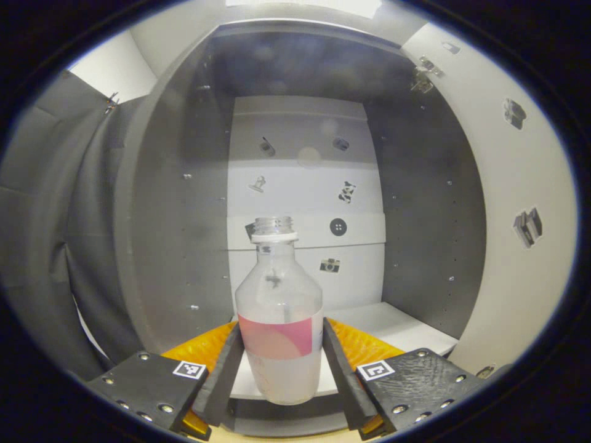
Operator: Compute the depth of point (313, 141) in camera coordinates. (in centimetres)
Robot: Estimated at 46.8 cm.
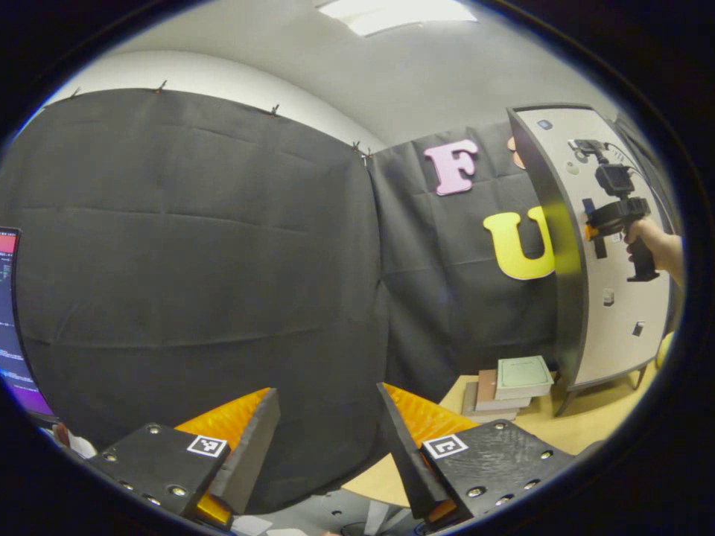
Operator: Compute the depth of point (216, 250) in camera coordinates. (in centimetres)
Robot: Estimated at 59.2 cm.
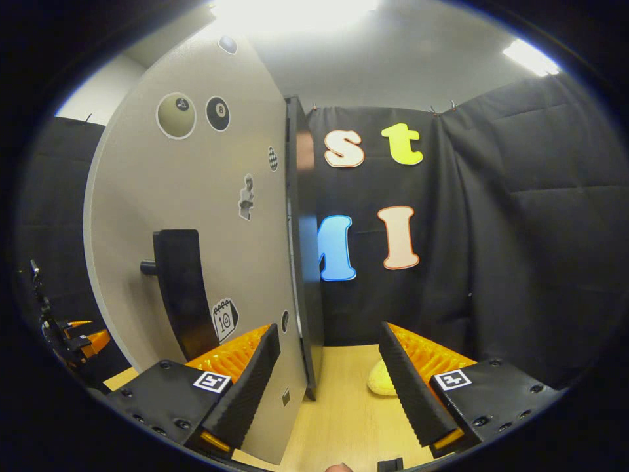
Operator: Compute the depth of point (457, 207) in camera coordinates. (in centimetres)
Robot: Estimated at 78.0 cm.
